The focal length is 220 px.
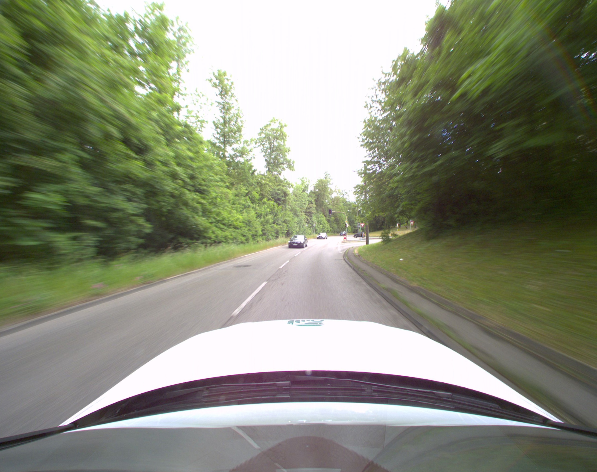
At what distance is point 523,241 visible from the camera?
583cm

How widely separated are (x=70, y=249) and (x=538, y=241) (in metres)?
11.9

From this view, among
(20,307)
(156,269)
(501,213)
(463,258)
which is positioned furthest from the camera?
(501,213)

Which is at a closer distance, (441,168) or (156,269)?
(441,168)

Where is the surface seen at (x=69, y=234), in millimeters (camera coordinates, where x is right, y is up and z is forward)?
(-7071, 10, 6772)

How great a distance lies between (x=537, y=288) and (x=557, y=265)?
0.94 metres

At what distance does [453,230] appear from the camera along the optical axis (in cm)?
973

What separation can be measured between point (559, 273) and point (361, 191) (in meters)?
13.6

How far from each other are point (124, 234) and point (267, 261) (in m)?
6.89

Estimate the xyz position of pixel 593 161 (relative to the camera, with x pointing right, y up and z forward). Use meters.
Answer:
(7.11, 1.75, 5.46)

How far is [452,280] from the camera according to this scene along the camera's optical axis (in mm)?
5467

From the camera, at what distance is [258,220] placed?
23145 millimetres

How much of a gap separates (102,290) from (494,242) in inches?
417

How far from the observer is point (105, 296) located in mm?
5363

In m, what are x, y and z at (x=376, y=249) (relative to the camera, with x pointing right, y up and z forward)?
(4.81, -0.93, 14.68)

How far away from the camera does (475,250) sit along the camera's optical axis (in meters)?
6.76

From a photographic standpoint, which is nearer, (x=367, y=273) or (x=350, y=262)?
(x=367, y=273)

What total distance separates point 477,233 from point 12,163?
1297cm

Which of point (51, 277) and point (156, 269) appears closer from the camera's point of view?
point (51, 277)

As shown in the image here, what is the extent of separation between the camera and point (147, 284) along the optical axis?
6.69 m

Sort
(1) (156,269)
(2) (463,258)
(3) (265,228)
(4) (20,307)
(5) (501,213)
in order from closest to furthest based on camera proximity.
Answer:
(4) (20,307)
(2) (463,258)
(1) (156,269)
(5) (501,213)
(3) (265,228)

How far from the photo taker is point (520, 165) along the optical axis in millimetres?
6518

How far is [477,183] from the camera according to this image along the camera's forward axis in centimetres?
945
